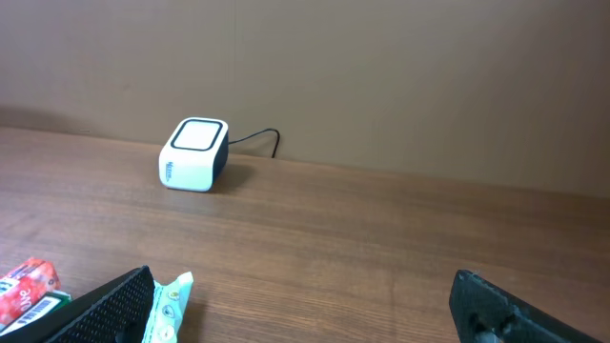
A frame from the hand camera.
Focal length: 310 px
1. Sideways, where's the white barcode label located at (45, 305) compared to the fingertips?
Left by 21.4 cm
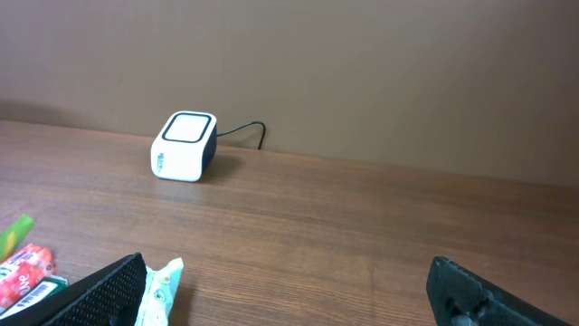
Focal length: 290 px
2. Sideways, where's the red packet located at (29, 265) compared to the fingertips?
Left by 22.8 cm
